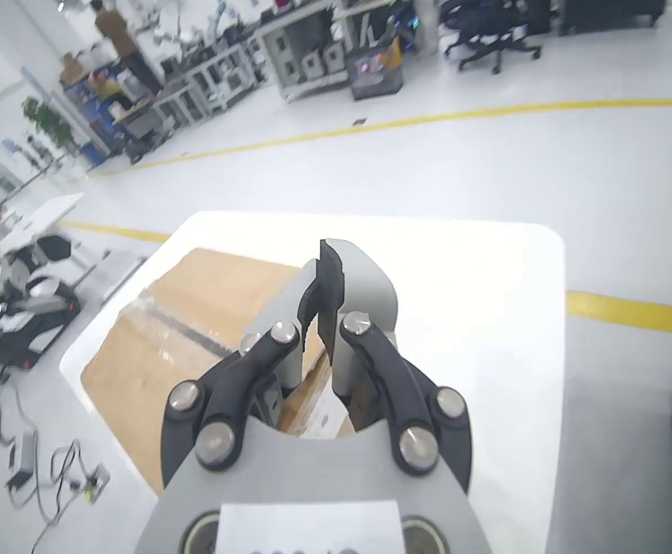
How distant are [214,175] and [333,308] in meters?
2.994

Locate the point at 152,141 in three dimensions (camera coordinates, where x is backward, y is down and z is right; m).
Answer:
(-4.414, -2.403, -3.297)

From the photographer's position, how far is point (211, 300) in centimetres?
32.2

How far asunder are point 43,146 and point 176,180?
449.4 centimetres

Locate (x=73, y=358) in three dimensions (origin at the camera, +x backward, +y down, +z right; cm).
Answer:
(-61.5, 20.6, -65.3)

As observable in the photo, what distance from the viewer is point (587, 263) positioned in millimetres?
997

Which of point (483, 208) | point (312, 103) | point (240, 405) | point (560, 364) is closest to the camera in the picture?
point (240, 405)

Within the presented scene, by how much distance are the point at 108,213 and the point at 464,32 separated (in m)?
4.187

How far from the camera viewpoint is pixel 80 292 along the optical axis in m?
2.022

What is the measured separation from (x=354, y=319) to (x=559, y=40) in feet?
11.868

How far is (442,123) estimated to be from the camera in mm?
1882

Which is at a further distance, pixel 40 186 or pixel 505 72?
pixel 40 186

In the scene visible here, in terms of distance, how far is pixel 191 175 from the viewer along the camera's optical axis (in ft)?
9.269

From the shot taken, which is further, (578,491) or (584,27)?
(584,27)

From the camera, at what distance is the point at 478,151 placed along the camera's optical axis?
1575mm

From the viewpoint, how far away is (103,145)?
15.964 feet

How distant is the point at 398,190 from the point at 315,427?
1526mm

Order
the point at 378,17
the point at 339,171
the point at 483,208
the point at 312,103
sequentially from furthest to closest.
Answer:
the point at 312,103 > the point at 378,17 > the point at 339,171 > the point at 483,208

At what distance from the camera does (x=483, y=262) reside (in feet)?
1.387

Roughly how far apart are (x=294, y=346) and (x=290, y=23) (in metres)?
3.937

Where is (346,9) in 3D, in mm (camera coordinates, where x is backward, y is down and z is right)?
(-2283, -2514, 102)

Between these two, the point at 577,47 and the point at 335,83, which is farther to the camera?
the point at 335,83

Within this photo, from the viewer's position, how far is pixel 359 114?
2.403 meters
